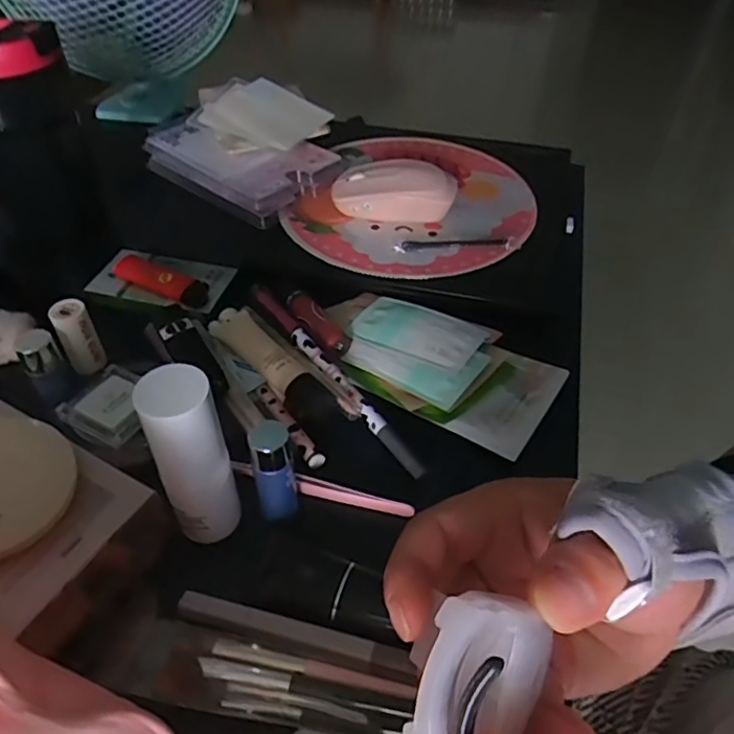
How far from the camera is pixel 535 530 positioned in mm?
206

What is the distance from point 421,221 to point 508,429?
0.634ft

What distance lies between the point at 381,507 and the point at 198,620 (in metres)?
0.11

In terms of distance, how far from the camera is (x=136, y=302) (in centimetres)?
43.2

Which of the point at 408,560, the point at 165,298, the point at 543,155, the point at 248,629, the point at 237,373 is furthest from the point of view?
the point at 543,155

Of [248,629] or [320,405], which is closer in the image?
[248,629]

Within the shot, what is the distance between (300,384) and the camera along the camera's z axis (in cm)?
35.4

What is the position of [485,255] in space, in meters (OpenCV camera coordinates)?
(0.089, -0.083, 0.445)

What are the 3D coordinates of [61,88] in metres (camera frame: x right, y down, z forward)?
(-0.226, -0.206, 0.441)

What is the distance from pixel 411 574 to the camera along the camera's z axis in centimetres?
17.9

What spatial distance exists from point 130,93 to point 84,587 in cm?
59.6

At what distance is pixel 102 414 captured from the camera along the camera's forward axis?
32.2 cm

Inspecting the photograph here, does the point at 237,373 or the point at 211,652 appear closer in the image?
the point at 211,652

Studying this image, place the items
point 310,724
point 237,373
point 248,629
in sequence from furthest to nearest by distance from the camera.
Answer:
point 237,373, point 248,629, point 310,724

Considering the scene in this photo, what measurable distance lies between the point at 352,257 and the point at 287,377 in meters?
0.13

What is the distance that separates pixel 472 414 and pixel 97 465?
212 millimetres

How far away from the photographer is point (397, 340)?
38.9cm

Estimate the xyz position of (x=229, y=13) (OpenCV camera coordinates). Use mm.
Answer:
(-144, -370, 622)

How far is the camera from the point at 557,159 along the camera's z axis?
21.76 inches

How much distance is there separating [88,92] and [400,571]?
2.232ft

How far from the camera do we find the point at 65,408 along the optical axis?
1.078 ft

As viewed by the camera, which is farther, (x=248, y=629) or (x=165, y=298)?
(x=165, y=298)

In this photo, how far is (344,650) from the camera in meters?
0.26
